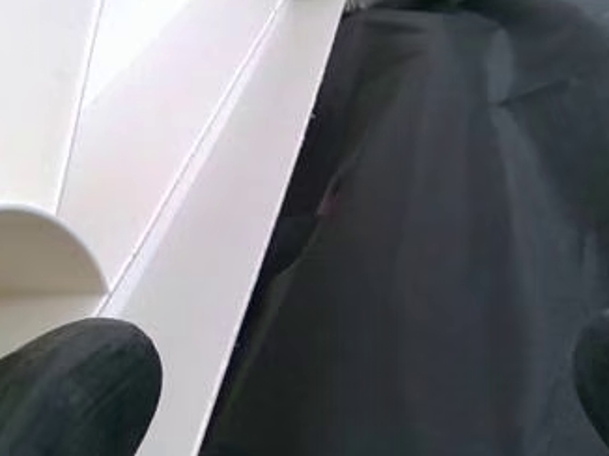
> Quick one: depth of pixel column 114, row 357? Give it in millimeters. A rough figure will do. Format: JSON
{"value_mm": 88}
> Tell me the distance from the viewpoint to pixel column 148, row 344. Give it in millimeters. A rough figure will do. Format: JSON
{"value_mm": 98}
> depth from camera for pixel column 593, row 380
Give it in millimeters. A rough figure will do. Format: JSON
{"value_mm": 95}
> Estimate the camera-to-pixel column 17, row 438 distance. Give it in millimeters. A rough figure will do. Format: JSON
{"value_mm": 67}
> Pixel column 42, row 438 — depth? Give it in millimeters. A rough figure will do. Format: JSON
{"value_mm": 69}
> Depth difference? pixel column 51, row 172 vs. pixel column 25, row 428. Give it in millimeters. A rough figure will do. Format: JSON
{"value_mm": 35}
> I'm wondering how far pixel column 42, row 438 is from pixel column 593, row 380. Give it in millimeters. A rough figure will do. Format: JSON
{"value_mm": 66}
